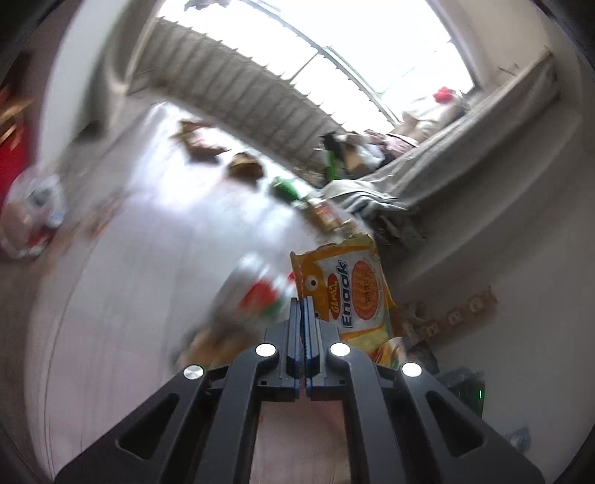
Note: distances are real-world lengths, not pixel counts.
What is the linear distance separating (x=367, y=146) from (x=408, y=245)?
73.5 centimetres

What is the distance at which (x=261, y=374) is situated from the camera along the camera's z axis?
69mm

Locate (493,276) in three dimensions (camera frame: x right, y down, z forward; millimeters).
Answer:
(1595, 210, 1340)

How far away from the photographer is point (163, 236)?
23.3 cm

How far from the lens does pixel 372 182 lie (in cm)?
128.4

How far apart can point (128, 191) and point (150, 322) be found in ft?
0.558

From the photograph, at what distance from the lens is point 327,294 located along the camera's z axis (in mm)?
134

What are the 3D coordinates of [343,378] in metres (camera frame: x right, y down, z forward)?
(0.016, 0.043, 0.068)

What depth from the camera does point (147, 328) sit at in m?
0.166

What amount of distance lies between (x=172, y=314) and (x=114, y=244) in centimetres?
9.7

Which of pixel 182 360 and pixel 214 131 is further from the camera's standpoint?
pixel 214 131

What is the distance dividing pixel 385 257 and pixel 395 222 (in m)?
0.219

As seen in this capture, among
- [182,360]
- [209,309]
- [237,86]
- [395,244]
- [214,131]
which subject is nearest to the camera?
[182,360]

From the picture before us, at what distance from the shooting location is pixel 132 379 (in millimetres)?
128

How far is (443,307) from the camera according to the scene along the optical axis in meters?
1.614

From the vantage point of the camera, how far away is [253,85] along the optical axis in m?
1.529

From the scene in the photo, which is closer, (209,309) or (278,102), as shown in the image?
(209,309)
